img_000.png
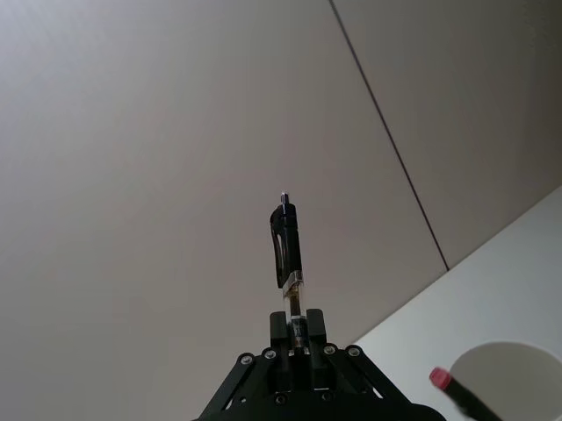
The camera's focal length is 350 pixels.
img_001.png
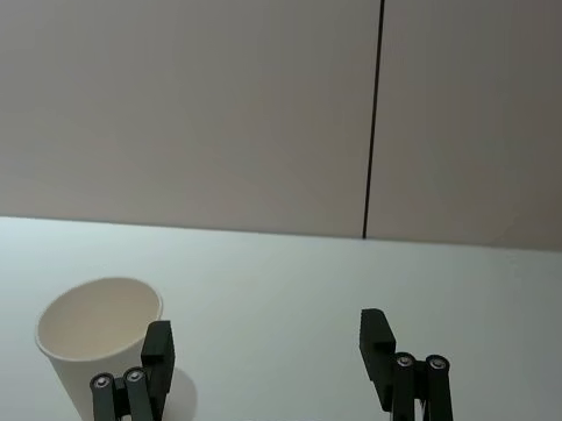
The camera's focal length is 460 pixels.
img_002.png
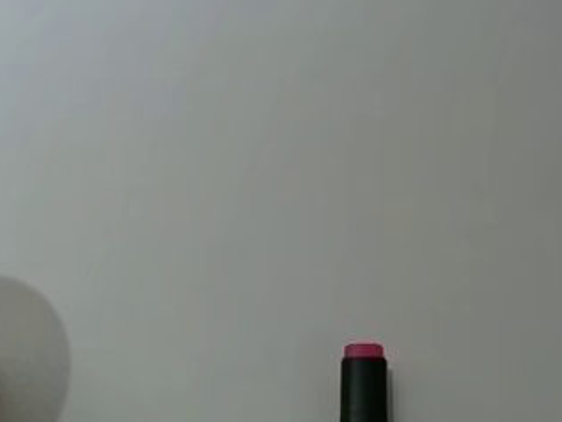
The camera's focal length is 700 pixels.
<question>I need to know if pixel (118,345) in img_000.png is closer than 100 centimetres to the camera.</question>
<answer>yes</answer>
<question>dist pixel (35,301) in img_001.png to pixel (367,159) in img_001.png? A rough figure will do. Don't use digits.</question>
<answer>forty-two centimetres</answer>
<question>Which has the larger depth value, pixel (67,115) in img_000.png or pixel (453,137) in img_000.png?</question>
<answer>pixel (453,137) in img_000.png</answer>
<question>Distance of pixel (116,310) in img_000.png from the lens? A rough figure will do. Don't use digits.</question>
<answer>forty-five centimetres</answer>
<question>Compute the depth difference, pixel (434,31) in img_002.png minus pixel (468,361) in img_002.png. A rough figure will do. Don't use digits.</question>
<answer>nine centimetres</answer>
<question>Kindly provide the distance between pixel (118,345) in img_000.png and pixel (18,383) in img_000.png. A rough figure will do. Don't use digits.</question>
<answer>eleven centimetres</answer>
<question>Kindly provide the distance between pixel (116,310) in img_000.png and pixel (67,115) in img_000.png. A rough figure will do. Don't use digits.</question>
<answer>twenty-five centimetres</answer>
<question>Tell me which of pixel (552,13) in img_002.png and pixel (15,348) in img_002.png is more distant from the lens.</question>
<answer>pixel (552,13) in img_002.png</answer>
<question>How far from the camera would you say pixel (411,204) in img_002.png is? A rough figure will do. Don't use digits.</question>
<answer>twenty-six centimetres</answer>
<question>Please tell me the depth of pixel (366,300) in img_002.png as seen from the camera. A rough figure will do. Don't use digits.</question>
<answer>twenty-four centimetres</answer>
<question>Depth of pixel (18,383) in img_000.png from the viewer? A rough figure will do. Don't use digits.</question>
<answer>forty-one centimetres</answer>
